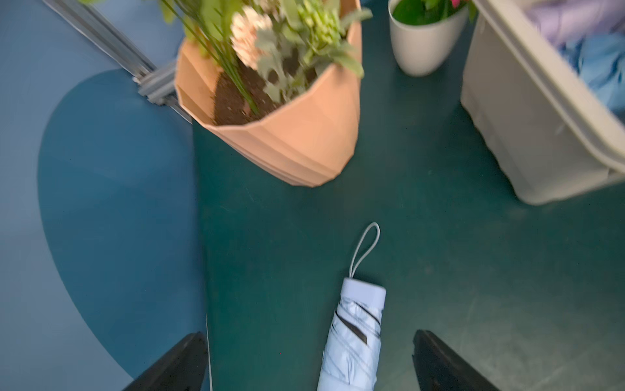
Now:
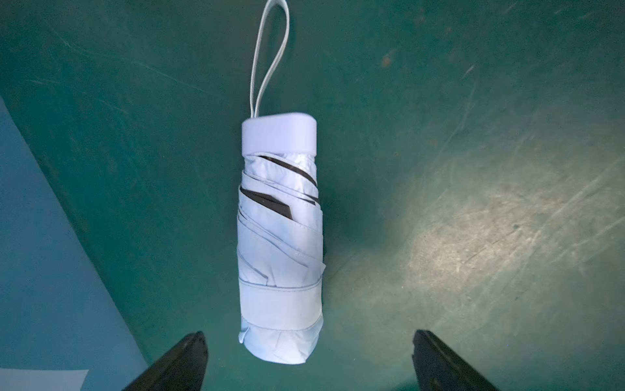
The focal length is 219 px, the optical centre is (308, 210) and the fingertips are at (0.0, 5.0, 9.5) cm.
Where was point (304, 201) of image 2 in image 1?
[374, 335]
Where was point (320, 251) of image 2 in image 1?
[376, 368]
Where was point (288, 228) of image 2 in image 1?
[363, 349]
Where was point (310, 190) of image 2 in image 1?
[378, 330]
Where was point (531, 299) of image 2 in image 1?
out of view
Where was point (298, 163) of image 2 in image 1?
[374, 313]
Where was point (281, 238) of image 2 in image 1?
[358, 353]
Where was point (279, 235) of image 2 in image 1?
[357, 352]
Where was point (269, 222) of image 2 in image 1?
[352, 341]
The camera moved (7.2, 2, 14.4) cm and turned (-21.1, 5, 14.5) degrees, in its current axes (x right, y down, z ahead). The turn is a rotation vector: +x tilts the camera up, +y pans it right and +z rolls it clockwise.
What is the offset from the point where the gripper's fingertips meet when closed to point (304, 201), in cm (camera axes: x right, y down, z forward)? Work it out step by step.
In image 1: (374, 335)
Lens distortion: small
Corrected for the turn = (374, 335) rotated by (21.1, -5, -14.5) degrees = (363, 227)
Shift in x = 363 − 304 = 59 px
Pixels from centre = 363 − 308 = 55 px
Depth = (focal length × move right − pixels from centre × move ahead) / shift = (219 × 7.2 − 55 × 14.4) / 59 = (1576.8 − 792) / 59 = 784.8 / 59 = 13.3 cm
Right of the camera = (x − centre x) × depth / focal length = (304 − 308) × 13.3 / 219 = -0.2 cm
Down from the camera = (y − centre y) × depth / focal length = (201 − 210) × 13.3 / 219 = -0.5 cm
From the fingertips = (right, down, depth) − fingertips = (-0.2, -0.5, 13.3) − (0.0, 5.0, 9.5) = (-0.2, -5.5, 3.8) cm
Between the fingers? no
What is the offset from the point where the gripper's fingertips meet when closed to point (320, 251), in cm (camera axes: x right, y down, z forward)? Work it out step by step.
In image 1: (376, 368)
Lens distortion: small
Corrected for the turn = (376, 368) rotated by (21.1, -5, -14.5) degrees = (369, 251)
Shift in x = 369 − 320 = 49 px
Pixels from centre = 369 − 308 = 61 px
Depth = (focal length × move right − pixels from centre × move ahead) / shift = (219 × 7.2 − 61 × 14.4) / 49 = (1576.8 − 878.4) / 49 = 698.4 / 49 = 14.3 cm
Right of the camera ≈ 0.8 cm
Down from the camera ≈ 2.5 cm
From the fingertips = (right, down, depth) − fingertips = (0.8, 2.5, 14.3) − (0.0, 5.0, 9.5) = (0.8, -2.5, 4.8) cm
Between the fingers? no
